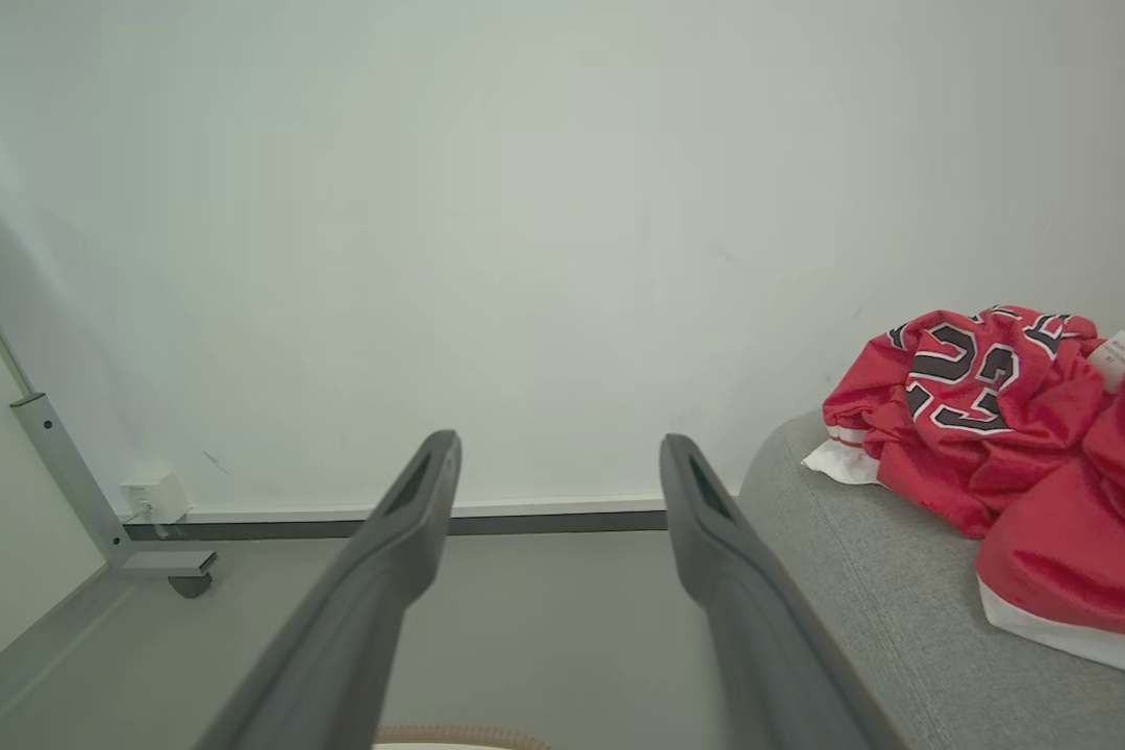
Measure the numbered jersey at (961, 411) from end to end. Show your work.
Physical size ≈ 14.0 cm
Endpoints: (900, 495), (1035, 311)
Size in pixels = √((1035 − 900)² + (495 − 311)²) = 228 px
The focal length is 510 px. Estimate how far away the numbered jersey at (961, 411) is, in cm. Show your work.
Distance = focal length × physical size / size in pixels = 510 × 14.0 / 228 = 31.3 cm
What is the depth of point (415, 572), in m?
0.09
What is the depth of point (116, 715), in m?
0.67
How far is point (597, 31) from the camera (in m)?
0.56
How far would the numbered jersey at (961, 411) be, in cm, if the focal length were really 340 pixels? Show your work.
Distance = focal length × physical size / size in pixels = 340 × 14.0 / 228 = 20.9 cm
